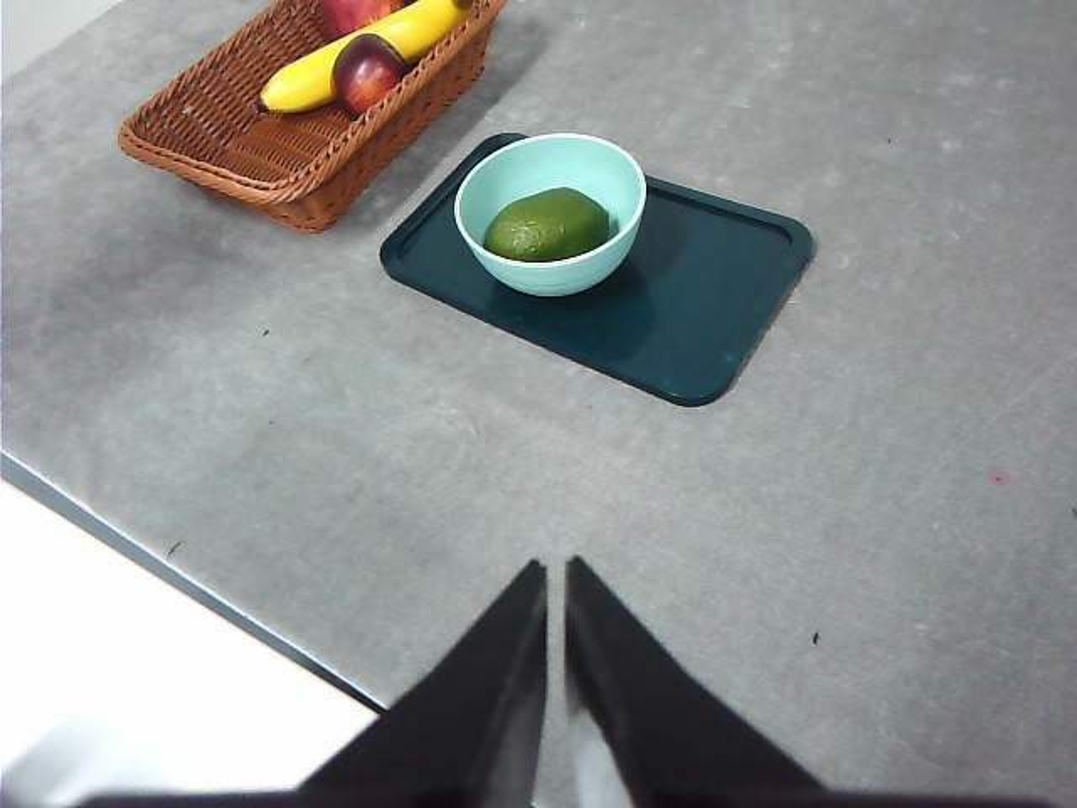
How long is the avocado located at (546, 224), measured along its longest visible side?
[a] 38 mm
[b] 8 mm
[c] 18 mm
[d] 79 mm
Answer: d
